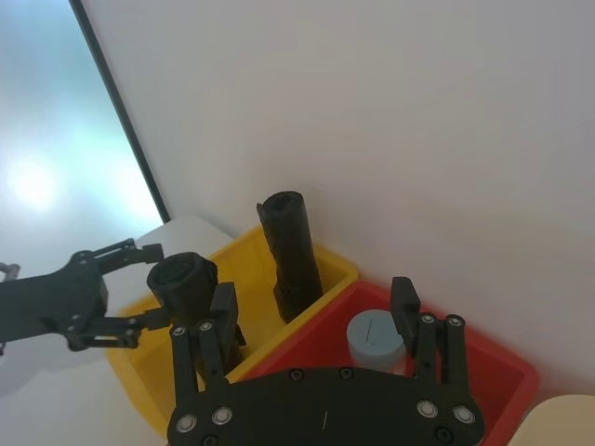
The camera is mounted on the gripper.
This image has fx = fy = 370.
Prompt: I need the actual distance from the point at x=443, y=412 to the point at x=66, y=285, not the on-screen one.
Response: 0.303 metres

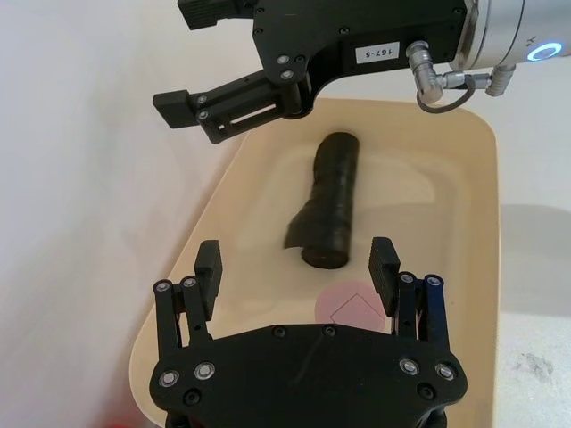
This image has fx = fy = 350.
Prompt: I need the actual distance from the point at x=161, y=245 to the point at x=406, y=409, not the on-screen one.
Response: 0.277 metres

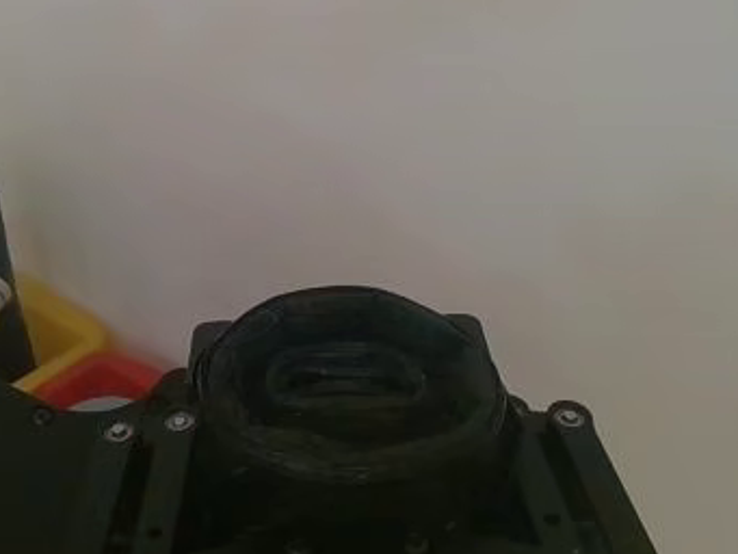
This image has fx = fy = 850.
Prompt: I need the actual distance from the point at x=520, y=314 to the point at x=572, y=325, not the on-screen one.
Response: 0.019 metres

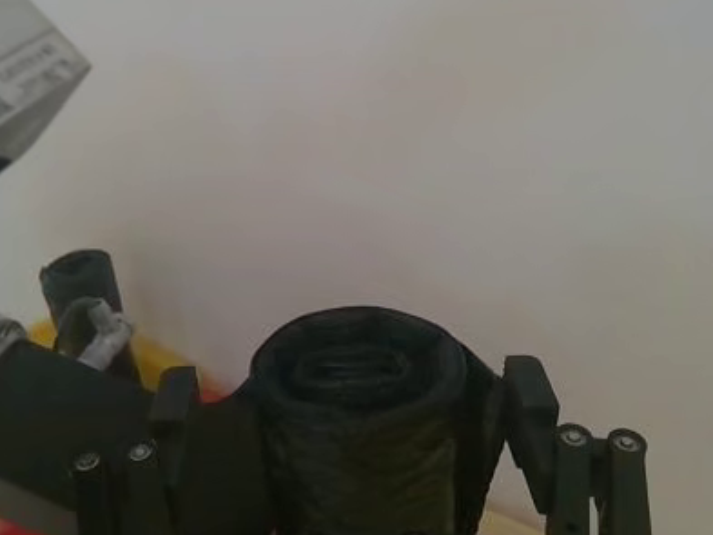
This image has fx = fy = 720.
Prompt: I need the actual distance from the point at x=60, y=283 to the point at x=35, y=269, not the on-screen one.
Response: 0.209 metres

